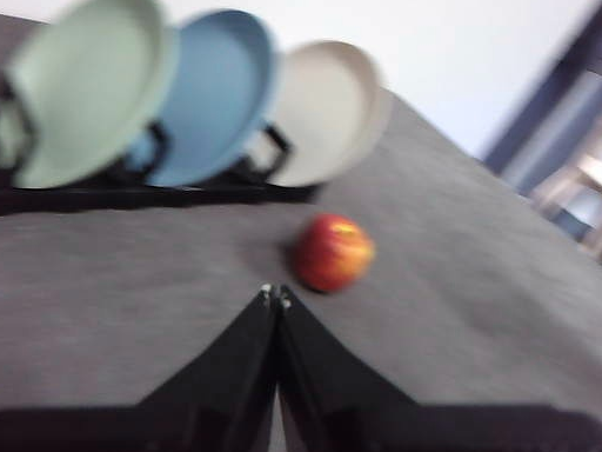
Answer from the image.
Operator: Lateral offset, tool tip to the green plate located at <91, 82>? Measure in cm. A rough figure will do.
Robot: 17 to the left
Operator: What distance along the pointing axis separates the jaws from the apple located at <334, 252>? Measure in cm. A rough figure will do. Digits only.
Robot: 34
Operator: In this wrist-cam shot, is the apple located at <334, 252> on the left or the right side of the fingers?
Robot: right
